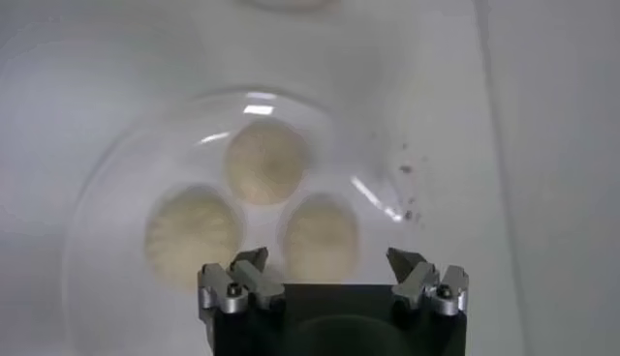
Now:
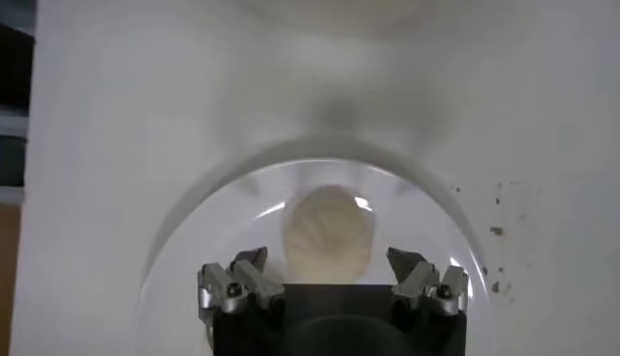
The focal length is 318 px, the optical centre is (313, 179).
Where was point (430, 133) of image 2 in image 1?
[350, 89]
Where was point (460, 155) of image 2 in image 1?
[374, 107]
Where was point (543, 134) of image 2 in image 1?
[438, 97]
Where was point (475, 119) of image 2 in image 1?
[385, 81]
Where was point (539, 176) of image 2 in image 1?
[436, 128]
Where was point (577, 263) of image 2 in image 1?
[470, 198]
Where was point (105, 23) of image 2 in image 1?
out of view
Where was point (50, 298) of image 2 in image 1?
out of view
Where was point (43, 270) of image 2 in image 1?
out of view
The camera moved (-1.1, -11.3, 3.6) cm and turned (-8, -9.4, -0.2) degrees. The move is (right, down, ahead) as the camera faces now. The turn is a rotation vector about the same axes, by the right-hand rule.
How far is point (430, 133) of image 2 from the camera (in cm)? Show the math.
Same point in image 1: (350, 89)
Lens distortion: small
With the camera's turn undone = (350, 89) rotated by (8, 9.4, 0.2) degrees = (408, 35)
Shift in y = 35 − 133 = -98 px
Pixels from centre = 35 − 179 = -144 px
Depth = (focal length × move down − pixels from centre × move ahead) ÷ shift = (318 × (-11.3) − (-144) × 3.6) ÷ (-98) = (-3593.4 − (-518.4)) ÷ (-98) = -3075 ÷ (-98) = 31.4 cm
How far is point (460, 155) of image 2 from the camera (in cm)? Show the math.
Same point in image 1: (374, 107)
Lens distortion: small
With the camera's turn undone = (374, 107) rotated by (8, 9.4, 0.2) degrees = (435, 54)
Shift in y = 54 − 155 = -101 px
Pixels from centre = 54 − 179 = -125 px
Depth = (focal length × move down − pixels from centre × move ahead) ÷ shift = (318 × (-11.3) − (-125) × 3.6) ÷ (-101) = (-3593.4 − (-450)) ÷ (-101) = -3143.4 ÷ (-101) = 31.1 cm
